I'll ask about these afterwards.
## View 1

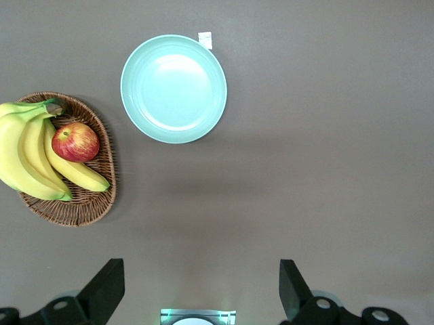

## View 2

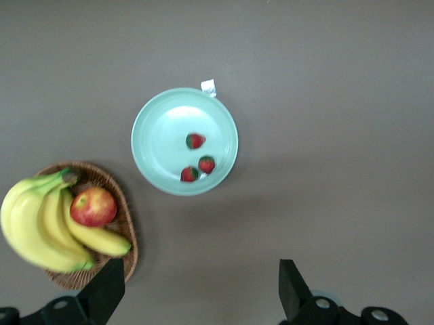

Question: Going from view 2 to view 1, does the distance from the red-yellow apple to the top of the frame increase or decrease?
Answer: Decrease

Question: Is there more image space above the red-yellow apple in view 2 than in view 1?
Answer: Yes

